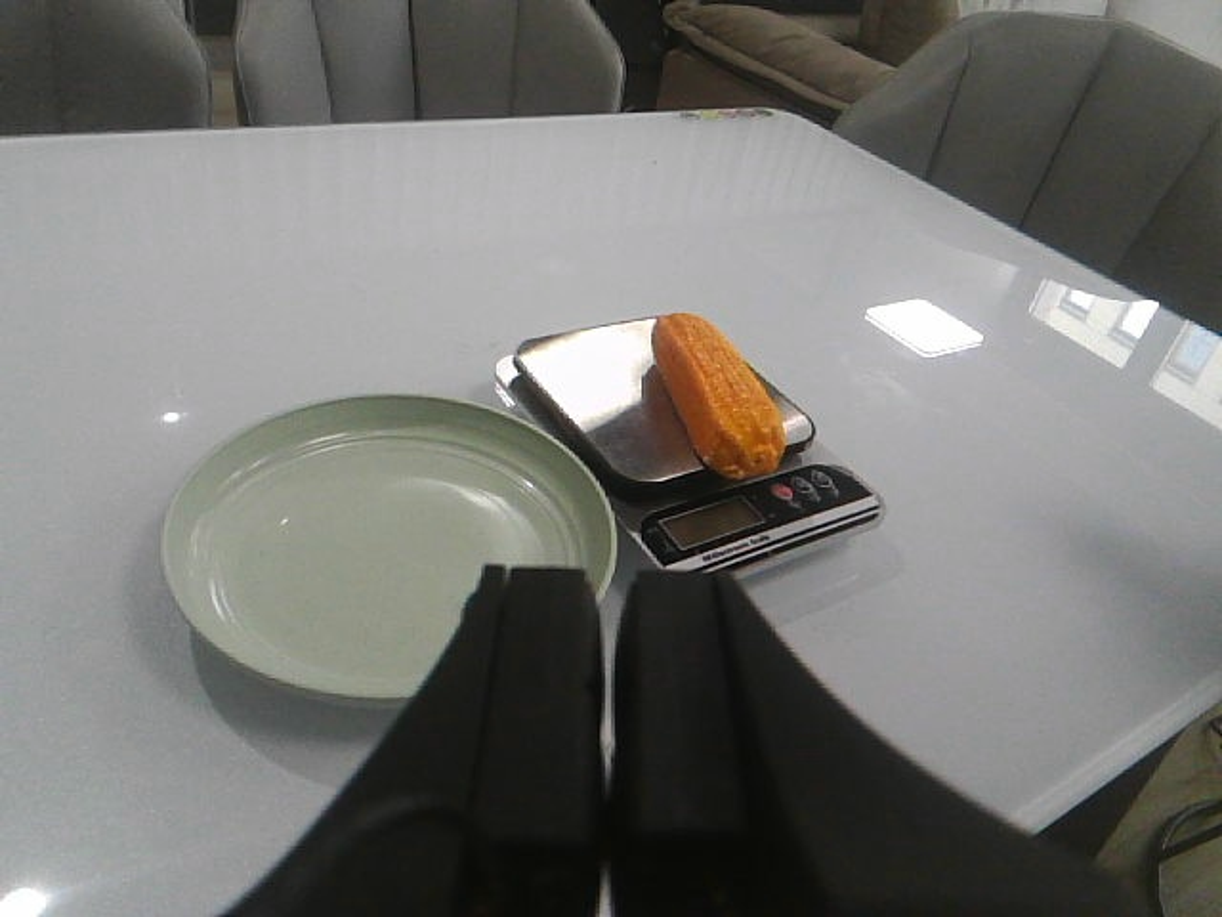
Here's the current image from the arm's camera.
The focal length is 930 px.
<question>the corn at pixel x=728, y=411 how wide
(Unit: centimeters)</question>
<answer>In reality, the corn at pixel x=728, y=411 is 4.5 centimeters wide.</answer>
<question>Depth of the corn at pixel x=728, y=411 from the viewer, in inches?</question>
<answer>The corn at pixel x=728, y=411 has a depth from the camera of 18.2 inches.</answer>
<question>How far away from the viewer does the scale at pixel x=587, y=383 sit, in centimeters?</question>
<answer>The depth of the scale at pixel x=587, y=383 is 52.9 centimeters.</answer>
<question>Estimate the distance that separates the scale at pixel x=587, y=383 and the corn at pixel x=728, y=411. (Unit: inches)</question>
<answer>The distance of the scale at pixel x=587, y=383 from the corn at pixel x=728, y=411 is about 3.9 inches.</answer>
